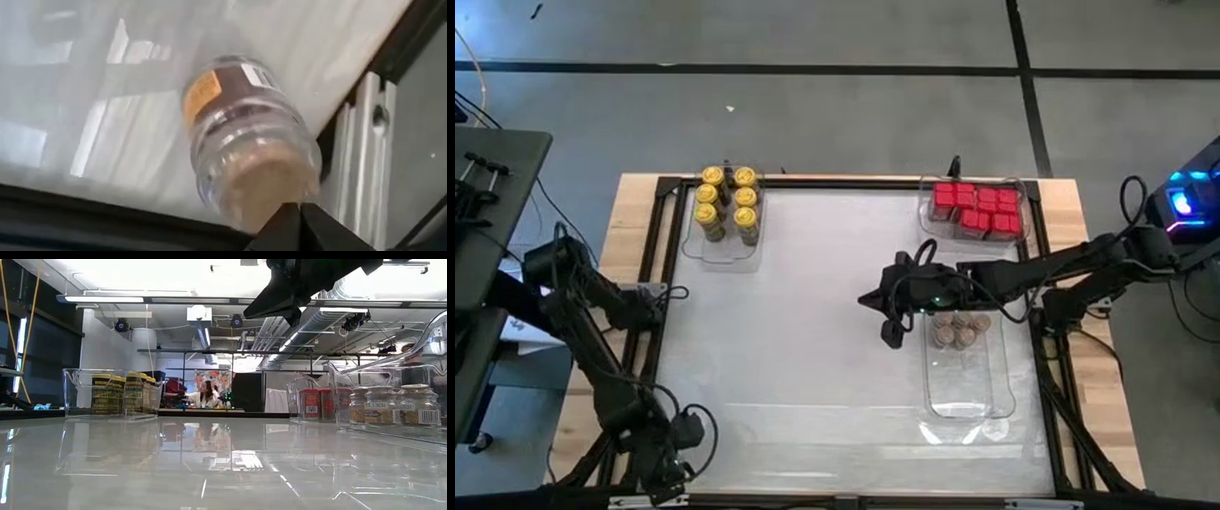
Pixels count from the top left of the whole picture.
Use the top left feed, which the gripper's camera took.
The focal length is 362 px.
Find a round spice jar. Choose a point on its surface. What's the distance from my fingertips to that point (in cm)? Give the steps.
Where the fingertips would meet: at (302, 221), depth ~ 11.0 cm
Round spice jar: at (243, 137), depth ~ 10.8 cm
Forward = object depth - fingertip depth = 10.8 - 11.0 = -0.2 cm
Right of the fingertips ~ -1.8 cm
Down from the fingertips ~ -2.5 cm
Straight-line distance = sqrt(forward**2 + right**2 + down**2) = sqrt((-0.2)**2 + (-1.8)**2 + (-2.5)**2) = 3.1 cm
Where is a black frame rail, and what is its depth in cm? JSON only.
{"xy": [425, 19], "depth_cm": 15.7}
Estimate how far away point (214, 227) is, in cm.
20.2
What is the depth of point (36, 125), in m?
0.141
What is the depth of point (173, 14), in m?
0.130
